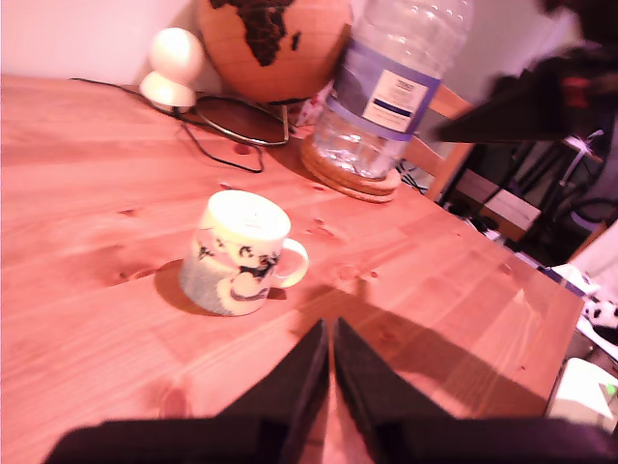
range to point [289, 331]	39.4 cm
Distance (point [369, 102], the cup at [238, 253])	38.4 cm
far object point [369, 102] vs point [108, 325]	point [369, 102]
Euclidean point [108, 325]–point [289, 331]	14.7 cm
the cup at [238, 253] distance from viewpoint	34.8 cm
